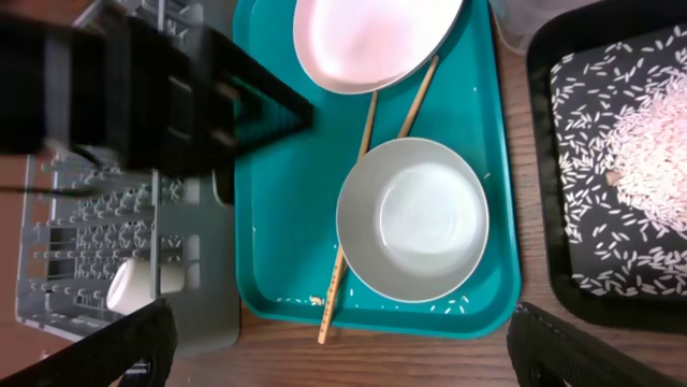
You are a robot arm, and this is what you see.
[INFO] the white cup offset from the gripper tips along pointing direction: 21.0 centimetres
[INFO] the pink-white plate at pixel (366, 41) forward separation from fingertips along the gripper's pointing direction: 29.8 centimetres
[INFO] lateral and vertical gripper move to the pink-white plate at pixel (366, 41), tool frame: 2.3 centimetres to the right / 6.4 centimetres up
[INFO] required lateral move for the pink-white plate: right
